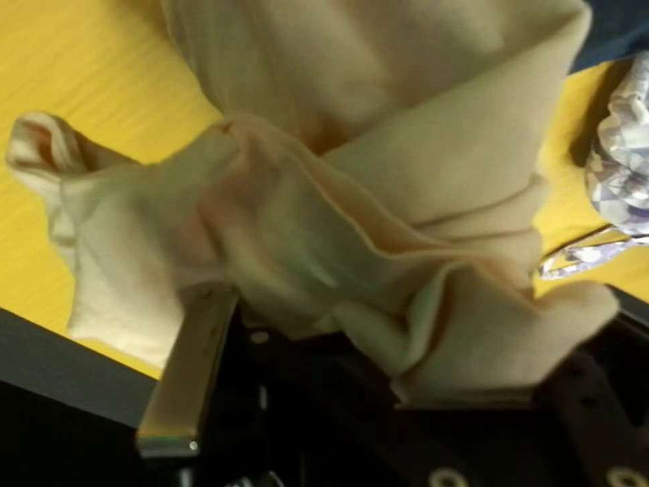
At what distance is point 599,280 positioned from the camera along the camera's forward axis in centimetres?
43.7

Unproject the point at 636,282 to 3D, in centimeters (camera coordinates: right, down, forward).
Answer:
(28.5, 3.6, 45.0)

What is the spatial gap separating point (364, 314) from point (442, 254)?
0.073 ft

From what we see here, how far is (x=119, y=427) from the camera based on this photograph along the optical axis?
7.111ft

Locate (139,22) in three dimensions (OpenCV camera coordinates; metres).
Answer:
(-0.087, -0.104, 0.234)

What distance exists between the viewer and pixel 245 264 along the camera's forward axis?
12.2 cm

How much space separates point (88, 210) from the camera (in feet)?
0.405

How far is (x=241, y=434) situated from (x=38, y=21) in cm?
22.7

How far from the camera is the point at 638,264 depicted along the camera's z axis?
1.409ft

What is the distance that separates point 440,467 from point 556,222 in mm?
349

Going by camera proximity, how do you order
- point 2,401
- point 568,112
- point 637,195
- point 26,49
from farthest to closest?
point 2,401, point 568,112, point 637,195, point 26,49

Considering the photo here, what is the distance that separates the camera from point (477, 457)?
72mm

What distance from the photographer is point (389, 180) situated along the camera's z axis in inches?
4.82

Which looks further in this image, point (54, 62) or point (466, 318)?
point (54, 62)

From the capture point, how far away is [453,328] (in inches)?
3.91

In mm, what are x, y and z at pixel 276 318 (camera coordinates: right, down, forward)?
(-12, 18, 122)

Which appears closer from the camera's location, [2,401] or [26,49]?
[26,49]

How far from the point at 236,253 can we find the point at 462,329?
0.185 feet

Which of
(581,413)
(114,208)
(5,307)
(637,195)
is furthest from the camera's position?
(5,307)

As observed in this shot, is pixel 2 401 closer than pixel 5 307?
No

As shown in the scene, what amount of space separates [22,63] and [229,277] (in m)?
0.193

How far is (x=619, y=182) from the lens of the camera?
279 mm

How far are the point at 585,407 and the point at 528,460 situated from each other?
13mm
